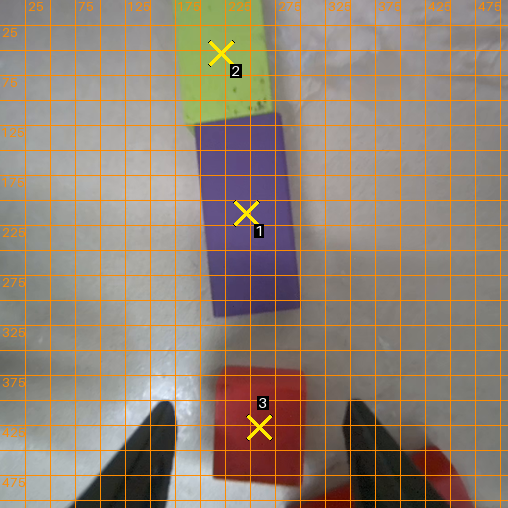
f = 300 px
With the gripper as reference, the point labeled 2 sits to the left.
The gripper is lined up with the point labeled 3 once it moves 1 mm left and 4 mm down.
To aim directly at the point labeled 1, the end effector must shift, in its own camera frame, up.
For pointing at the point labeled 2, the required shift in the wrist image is up.
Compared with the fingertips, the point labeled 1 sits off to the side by 5 mm left.
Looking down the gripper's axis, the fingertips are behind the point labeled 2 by 54 mm.
